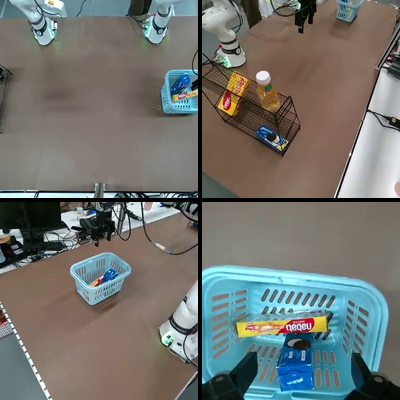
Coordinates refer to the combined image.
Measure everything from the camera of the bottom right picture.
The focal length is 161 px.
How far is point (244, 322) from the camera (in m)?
0.349
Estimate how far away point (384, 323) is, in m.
0.259
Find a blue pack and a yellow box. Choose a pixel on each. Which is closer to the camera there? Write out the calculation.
Blue pack: at (296, 360), depth ≈ 28.8 cm
Yellow box: at (281, 326), depth ≈ 34.5 cm
Comparison: 28.8 < 34.5
Closer: blue pack
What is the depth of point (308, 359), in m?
0.290
